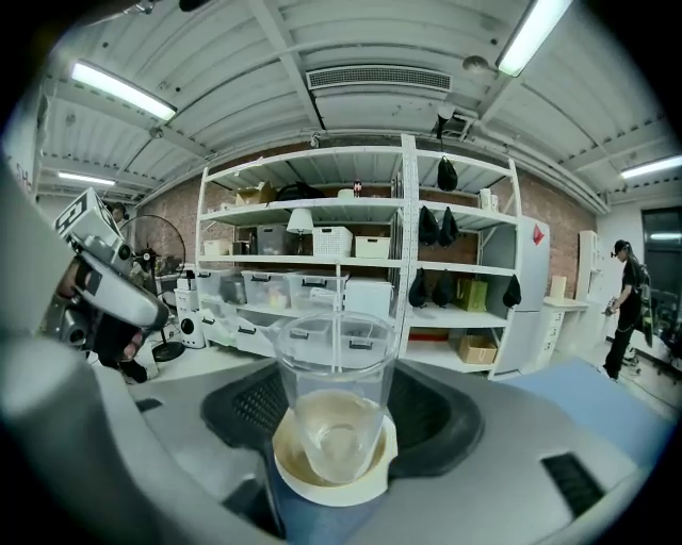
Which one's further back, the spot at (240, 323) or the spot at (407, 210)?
the spot at (240, 323)
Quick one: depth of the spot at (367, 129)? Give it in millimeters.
approximately 1374mm
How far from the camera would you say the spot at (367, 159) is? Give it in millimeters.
approximately 1104mm
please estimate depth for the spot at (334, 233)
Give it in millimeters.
approximately 1121mm
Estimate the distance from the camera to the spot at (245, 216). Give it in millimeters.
approximately 1311mm
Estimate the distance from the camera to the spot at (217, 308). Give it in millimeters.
approximately 1274mm
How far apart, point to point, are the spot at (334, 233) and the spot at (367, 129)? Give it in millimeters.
approximately 1375mm
